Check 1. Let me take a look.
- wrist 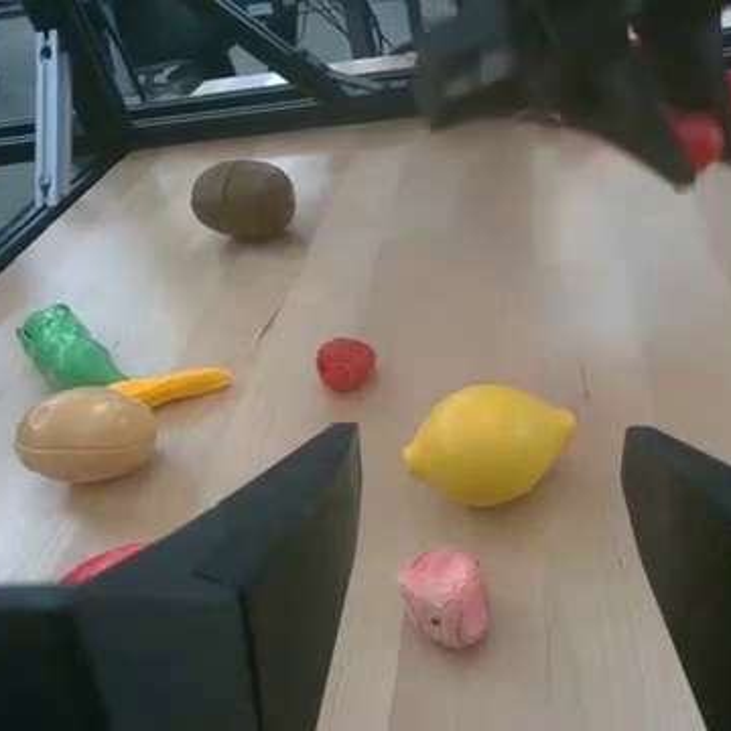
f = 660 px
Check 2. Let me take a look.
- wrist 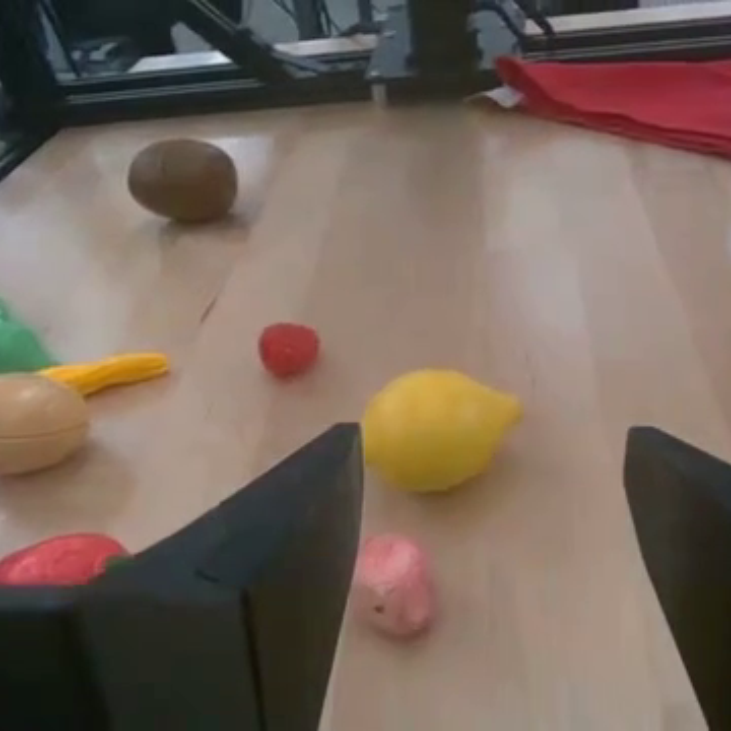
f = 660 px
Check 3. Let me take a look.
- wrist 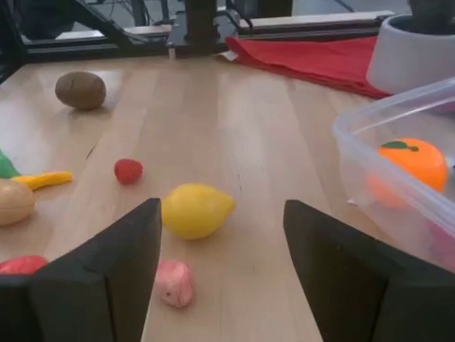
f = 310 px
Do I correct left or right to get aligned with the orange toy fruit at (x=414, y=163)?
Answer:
Right.
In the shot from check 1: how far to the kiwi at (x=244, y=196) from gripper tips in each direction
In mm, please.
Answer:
127 millimetres left; 7 millimetres up; 328 millimetres forward.
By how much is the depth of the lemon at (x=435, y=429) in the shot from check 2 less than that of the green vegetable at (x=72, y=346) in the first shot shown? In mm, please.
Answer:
104 millimetres.
